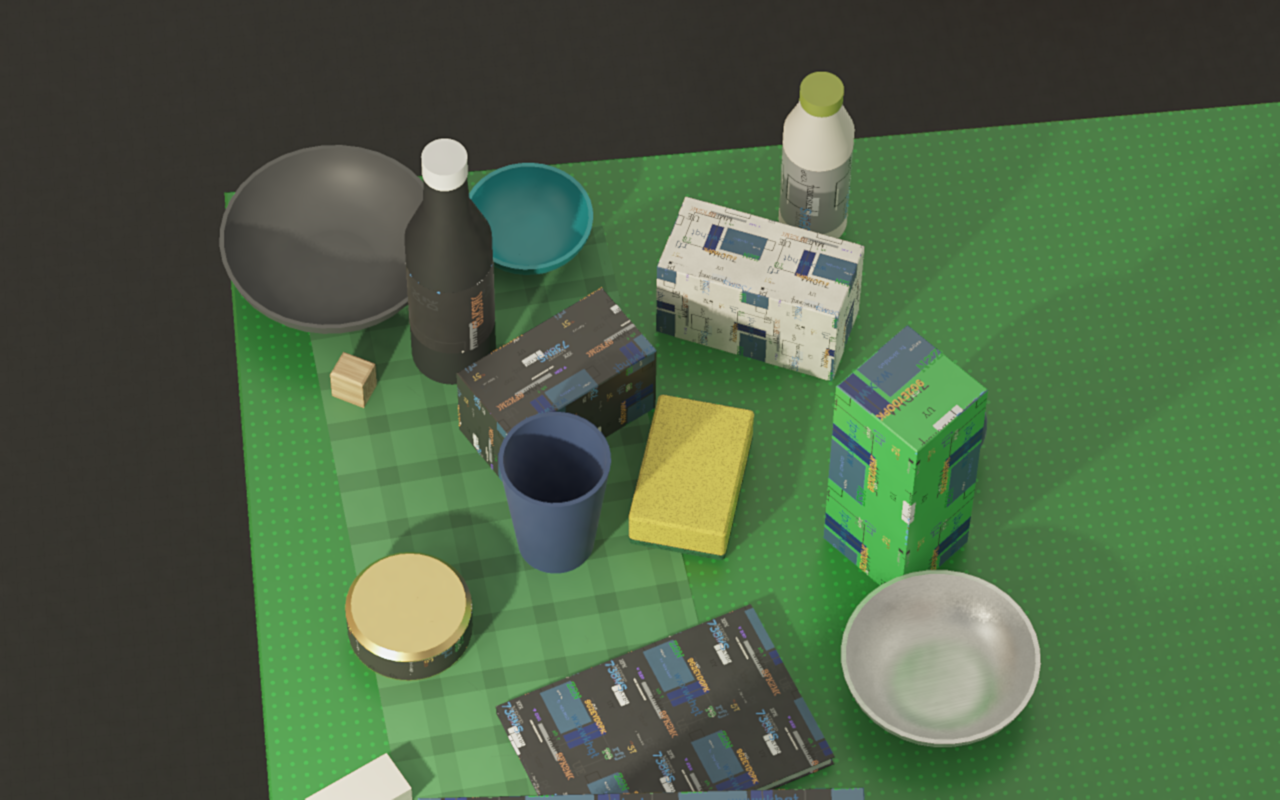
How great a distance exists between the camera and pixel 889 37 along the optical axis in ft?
13.602

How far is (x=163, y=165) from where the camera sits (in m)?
4.059

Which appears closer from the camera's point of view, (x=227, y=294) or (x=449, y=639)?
(x=449, y=639)

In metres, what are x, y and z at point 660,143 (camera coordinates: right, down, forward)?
(0.019, -0.236, 4.077)

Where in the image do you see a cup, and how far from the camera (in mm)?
(555,488), 3037 mm

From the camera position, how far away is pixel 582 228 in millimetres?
3168

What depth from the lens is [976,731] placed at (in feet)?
9.684

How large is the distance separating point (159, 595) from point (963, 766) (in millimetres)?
1068

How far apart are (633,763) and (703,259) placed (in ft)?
1.208

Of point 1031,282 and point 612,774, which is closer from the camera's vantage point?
point 612,774

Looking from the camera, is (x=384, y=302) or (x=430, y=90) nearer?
(x=384, y=302)

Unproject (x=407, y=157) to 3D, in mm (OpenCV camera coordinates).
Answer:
(-213, -223, 4066)

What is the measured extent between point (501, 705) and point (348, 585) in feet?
0.479

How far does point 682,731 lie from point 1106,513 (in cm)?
34.4

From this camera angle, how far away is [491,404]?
301.8 centimetres

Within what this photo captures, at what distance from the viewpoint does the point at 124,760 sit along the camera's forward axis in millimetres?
3726

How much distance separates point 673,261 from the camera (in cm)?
307.4

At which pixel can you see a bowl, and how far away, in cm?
(940,658), 299.3 cm

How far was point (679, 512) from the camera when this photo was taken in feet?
9.901
